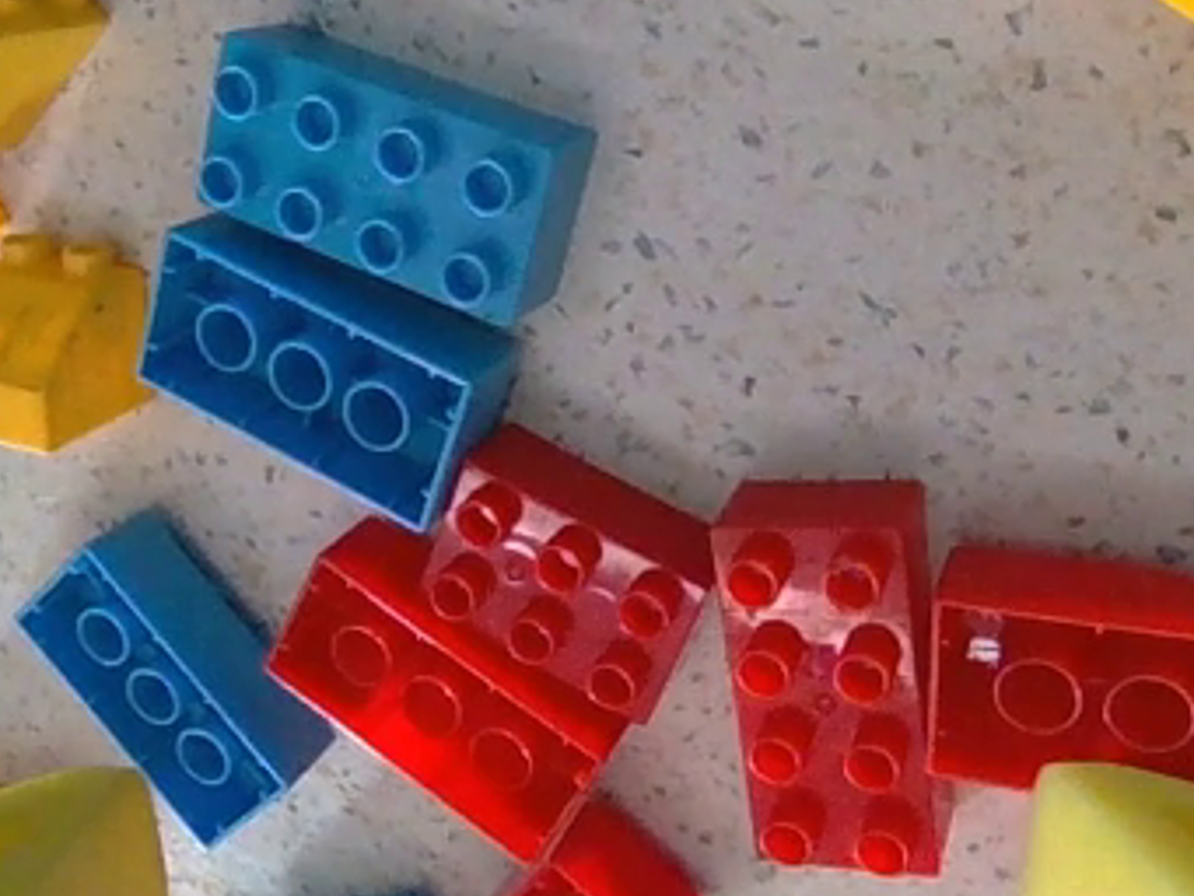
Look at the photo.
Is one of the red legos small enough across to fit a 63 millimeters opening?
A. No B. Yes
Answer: B. Yes
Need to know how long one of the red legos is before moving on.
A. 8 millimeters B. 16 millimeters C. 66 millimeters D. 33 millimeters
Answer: C. 66 millimeters
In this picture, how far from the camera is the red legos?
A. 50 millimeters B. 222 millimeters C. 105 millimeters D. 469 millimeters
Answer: B. 222 millimeters
